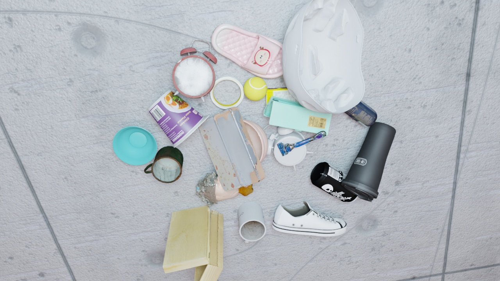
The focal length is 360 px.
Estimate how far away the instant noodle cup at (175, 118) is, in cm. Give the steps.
Opposite edges: (159, 97), (192, 133)
True size parallel to the image plane ~ 13.1 cm
Size in pixels = sqrt((192 - 159)**2 + (133 - 97)**2) = 49 px
Distance = focal length * true size / size in pixels = 360 * 13.1 / 49 = 96.2 cm
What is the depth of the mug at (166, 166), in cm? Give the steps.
Opposite edges: (179, 150), (156, 179)
True size parallel to the image plane ~ 10.9 cm
Size in pixels = sqrt((179 - 156)**2 + (179 - 150)**2) = 37 px
Distance = focal length * true size / size in pixels = 360 * 10.9 / 37 = 106.1 cm
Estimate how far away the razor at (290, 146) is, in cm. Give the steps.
Opposite edges: (278, 147), (326, 134)
True size parallel to the image plane ~ 14.1 cm
Size in pixels = sqrt((326 - 278)**2 + (147 - 134)**2) = 50 px
Distance = focal length * true size / size in pixels = 360 * 14.1 / 50 = 101.5 cm
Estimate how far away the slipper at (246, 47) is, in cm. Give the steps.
Opposite edges: (210, 39), (281, 63)
True size parallel to the image plane ~ 19.7 cm
Size in pixels = sqrt((281 - 210)**2 + (63 - 39)**2) = 75 px
Distance = focal length * true size / size in pixels = 360 * 19.7 / 75 = 94.6 cm
